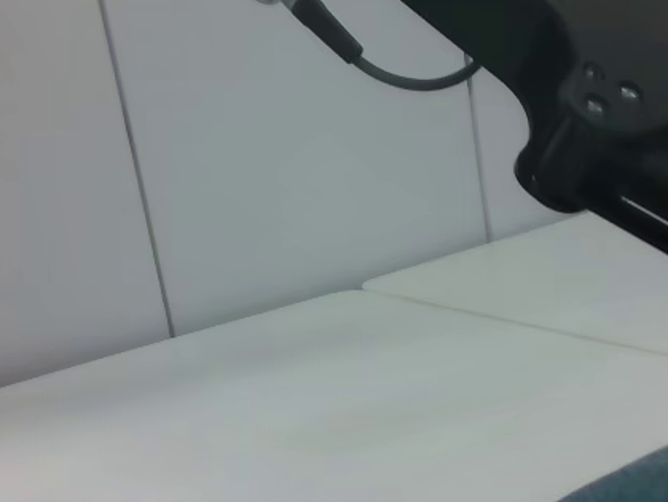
Between the surface at (592, 368) and the surface at (259, 317), the one closer to the camera is the surface at (592, 368).
By my estimate, the surface at (50, 333) is 34.6 in from the camera.
The distance between the lens and the surface at (141, 144) is 35.1 in.
Of the surface at (377, 437) and the surface at (353, 308), the lower depth value goes to the surface at (377, 437).
The surface at (50, 333) and the surface at (364, 271) are 13.0 in apart.
